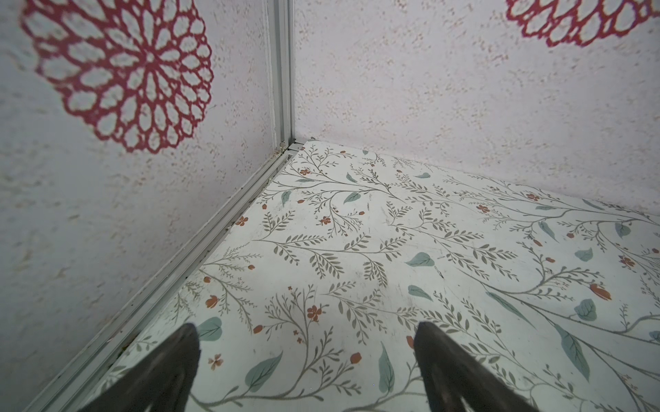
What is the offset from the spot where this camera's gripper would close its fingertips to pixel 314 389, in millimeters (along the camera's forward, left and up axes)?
(77, -4, -79)

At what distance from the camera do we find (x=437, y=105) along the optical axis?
1.243ft

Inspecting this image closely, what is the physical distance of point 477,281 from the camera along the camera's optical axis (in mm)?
238

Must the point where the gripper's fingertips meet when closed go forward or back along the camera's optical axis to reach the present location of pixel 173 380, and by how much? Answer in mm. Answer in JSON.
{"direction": "back", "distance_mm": 18}

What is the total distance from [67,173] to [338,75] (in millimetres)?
382

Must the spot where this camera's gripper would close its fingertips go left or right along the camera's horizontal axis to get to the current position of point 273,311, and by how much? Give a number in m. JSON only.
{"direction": "left", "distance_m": 0.033}

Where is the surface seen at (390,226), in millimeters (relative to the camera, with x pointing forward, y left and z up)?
(293, -102, -27)

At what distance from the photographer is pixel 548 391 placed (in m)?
0.173

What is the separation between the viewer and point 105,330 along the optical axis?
0.216m

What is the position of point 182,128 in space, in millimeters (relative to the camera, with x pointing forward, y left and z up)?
(276, 153, 84)

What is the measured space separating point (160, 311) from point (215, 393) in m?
0.088

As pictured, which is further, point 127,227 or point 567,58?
point 567,58

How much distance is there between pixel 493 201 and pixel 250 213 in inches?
13.57

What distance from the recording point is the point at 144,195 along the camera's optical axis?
0.252 m

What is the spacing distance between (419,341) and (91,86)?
281mm

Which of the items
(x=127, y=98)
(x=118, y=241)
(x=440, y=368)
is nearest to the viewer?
(x=440, y=368)

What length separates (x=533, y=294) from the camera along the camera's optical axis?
230 millimetres

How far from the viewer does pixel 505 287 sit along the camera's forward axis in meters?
0.234

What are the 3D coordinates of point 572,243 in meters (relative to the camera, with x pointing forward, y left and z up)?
(0.277, -0.315, -0.045)

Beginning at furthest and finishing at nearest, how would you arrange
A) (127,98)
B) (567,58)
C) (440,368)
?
(567,58) → (127,98) → (440,368)

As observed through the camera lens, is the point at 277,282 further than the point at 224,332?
Yes

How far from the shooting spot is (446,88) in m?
0.362

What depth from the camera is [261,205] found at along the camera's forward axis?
0.317 meters

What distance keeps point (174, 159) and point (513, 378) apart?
0.378m

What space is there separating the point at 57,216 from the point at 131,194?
0.059m

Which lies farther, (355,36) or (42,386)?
(355,36)

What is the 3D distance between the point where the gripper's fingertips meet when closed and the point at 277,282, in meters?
0.146
